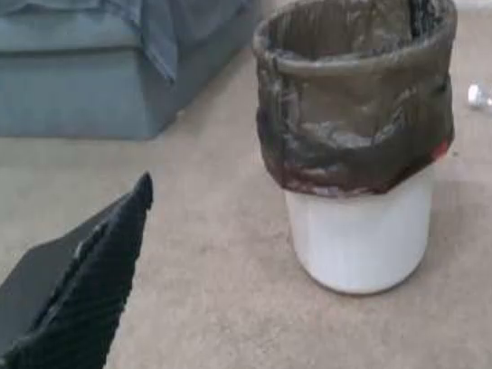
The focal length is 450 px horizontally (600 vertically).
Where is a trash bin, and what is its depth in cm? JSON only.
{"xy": [354, 120], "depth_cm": 48.7}
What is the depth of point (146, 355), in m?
0.560
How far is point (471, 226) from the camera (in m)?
0.644
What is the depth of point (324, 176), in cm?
51.3
